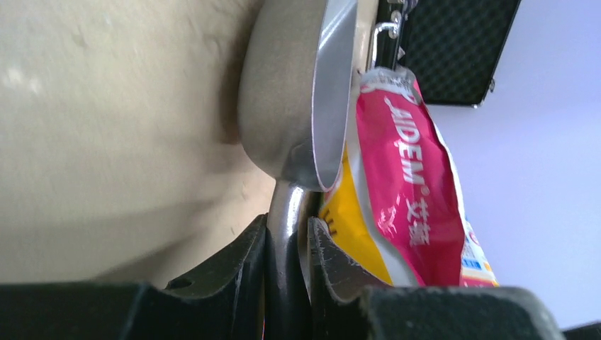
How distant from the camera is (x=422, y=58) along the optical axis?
2.233 feet

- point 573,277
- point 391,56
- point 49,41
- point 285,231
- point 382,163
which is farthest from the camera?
point 573,277

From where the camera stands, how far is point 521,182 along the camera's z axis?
2.322ft

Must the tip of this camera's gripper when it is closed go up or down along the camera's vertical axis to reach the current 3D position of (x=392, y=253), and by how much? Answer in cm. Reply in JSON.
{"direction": "down", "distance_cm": 4.6}

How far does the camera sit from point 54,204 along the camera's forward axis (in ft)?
0.26

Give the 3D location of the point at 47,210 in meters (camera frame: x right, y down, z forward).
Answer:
(-0.066, 0.010, 0.078)

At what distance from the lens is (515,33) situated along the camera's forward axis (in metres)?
0.70

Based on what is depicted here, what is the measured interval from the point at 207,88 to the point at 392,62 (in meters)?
0.43

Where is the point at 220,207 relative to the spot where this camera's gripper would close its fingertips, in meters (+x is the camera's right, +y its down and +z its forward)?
(-0.036, -0.006, 0.010)

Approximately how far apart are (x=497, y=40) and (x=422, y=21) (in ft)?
0.53

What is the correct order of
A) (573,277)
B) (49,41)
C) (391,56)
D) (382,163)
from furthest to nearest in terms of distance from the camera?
(573,277)
(391,56)
(382,163)
(49,41)

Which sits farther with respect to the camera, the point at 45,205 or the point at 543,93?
the point at 543,93

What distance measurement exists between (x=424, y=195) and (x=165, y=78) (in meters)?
0.26

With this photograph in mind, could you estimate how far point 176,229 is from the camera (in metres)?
0.13

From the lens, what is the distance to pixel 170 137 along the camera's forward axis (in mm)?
114

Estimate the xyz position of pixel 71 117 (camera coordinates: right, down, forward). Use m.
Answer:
(-0.061, -0.014, 0.078)

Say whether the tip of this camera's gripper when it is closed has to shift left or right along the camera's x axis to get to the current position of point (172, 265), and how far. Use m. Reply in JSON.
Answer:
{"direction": "left", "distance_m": 0.049}

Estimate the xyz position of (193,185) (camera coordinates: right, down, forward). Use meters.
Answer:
(-0.049, 0.006, 0.133)

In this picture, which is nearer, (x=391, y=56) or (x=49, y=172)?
(x=49, y=172)

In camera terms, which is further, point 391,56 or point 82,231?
point 391,56

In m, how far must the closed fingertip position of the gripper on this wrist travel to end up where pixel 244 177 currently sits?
0.04

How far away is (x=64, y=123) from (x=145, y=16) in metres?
0.04

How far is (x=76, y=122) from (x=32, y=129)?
1.0 cm

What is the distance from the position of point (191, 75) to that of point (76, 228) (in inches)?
2.59

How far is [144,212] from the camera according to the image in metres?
0.11

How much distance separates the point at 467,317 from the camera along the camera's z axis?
3.1 cm

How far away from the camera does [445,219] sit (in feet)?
0.92
